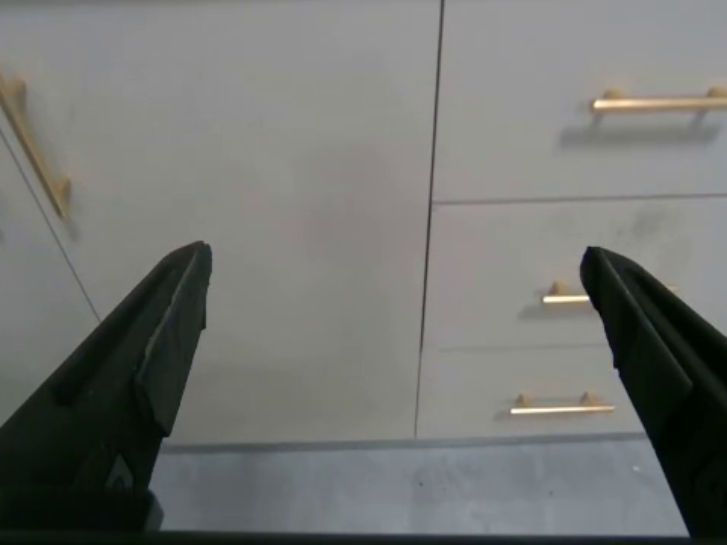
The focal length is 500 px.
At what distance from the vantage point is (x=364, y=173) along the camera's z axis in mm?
447

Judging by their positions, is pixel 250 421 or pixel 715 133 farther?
pixel 250 421

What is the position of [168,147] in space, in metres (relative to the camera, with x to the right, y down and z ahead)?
(-0.168, -0.108, 0.427)

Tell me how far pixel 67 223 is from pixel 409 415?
48.7cm

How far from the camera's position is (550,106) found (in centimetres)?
41.3

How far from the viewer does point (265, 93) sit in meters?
0.397

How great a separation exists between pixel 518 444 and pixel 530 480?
0.195 feet

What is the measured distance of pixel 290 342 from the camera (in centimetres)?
59.6

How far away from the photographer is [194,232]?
0.486 metres

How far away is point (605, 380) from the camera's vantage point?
0.659 m

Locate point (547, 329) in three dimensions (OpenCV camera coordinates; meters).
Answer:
(0.219, 0.068, 0.590)

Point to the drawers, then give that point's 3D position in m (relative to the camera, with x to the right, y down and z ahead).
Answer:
[639, 153], at (0.251, -0.108, 0.447)

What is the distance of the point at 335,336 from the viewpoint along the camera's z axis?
1.931 feet

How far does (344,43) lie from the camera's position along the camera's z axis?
373 mm

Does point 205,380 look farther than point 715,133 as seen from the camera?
Yes

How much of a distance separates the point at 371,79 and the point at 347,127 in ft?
0.149

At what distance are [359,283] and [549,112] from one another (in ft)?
0.813
